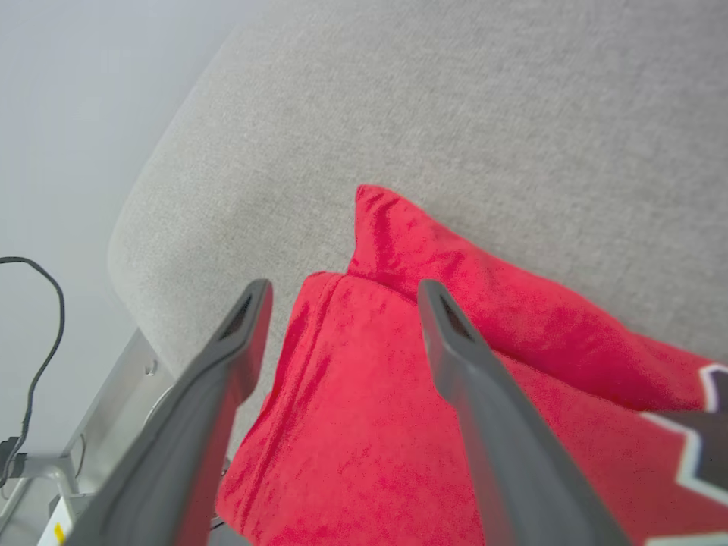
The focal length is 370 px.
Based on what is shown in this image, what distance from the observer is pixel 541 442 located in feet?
0.215

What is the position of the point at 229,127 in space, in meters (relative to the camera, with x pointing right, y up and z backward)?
(-0.139, 0.150, -0.375)

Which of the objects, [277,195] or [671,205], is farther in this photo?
[277,195]

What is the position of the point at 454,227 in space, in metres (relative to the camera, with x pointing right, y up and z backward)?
(0.046, 0.024, -0.194)

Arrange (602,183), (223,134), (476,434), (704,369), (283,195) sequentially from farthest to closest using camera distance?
(223,134), (283,195), (602,183), (704,369), (476,434)

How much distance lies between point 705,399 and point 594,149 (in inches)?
4.31

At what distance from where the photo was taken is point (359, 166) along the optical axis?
0.248 metres

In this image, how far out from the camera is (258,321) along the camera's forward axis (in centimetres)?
8.9

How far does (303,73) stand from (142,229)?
24.4cm

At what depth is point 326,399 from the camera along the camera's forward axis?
16.7 cm

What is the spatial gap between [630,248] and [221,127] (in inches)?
14.86

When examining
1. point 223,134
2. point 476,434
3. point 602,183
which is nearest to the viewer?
point 476,434

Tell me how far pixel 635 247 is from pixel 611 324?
4.1cm

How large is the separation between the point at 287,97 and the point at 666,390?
331 mm

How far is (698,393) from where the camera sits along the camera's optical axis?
0.395ft

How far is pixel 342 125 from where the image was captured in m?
0.273

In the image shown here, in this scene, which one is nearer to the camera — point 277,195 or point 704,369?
point 704,369

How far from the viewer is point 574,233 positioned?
16.3 cm

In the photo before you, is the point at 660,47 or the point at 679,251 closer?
the point at 679,251

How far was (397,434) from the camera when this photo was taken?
0.151 m

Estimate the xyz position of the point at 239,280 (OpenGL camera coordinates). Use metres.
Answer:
(-0.094, -0.005, -0.276)

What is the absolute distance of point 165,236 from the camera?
360mm

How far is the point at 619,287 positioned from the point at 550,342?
39 mm
